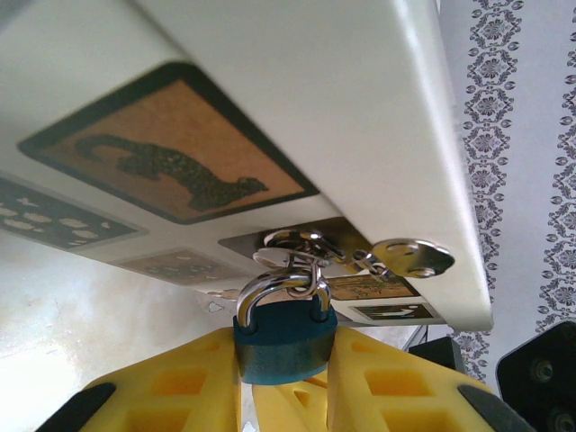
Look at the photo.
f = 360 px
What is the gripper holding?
A dark teal padlock

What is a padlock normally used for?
Locking things shut

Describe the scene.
Yellow gripper fingers hold a dark padlock hanging by its shackle from shiny metal hardware on a white piece of furniture or box. The white surface is decorated with pictures, including a spotted big cat on an orange-brown background. Pale material with dark ornamental stripes is visible on the right.

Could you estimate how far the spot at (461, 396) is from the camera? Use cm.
6.1 cm

